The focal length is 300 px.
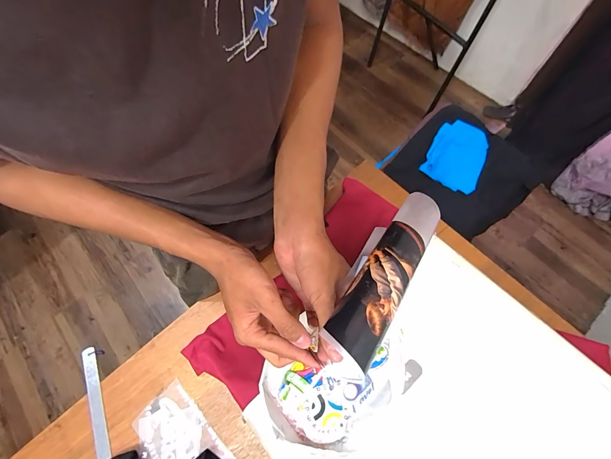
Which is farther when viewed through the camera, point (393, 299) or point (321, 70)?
point (321, 70)

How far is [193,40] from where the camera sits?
0.19m

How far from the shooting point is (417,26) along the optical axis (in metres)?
1.75

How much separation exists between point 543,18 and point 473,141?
963mm

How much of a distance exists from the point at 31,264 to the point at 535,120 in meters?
2.78

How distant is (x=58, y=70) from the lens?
0.600 ft

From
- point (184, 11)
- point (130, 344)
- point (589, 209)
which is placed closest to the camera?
point (184, 11)

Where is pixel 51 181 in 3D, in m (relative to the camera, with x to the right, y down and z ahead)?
(-0.262, -0.049, 0.311)

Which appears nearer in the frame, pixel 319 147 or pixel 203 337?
pixel 319 147

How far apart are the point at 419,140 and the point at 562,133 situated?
41.43 inches

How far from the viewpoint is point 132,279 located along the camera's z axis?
1495mm

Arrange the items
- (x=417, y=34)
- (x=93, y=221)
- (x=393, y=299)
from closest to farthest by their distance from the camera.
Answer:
(x=393, y=299)
(x=93, y=221)
(x=417, y=34)

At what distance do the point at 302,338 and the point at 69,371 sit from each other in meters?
1.58

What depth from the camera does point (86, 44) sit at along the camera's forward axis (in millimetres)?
176

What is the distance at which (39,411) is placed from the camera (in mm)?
1272

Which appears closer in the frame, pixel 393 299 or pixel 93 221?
pixel 393 299

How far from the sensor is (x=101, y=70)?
0.19 m

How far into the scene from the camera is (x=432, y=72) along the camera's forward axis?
1.90 meters

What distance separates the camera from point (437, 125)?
3.387 ft

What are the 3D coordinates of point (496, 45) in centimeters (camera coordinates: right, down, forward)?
(103.7, -99.8, 162.9)

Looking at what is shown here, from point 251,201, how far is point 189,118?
159mm

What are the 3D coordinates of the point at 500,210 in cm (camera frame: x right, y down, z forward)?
(59.7, -5.7, 91.9)

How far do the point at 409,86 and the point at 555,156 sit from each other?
3.039 feet
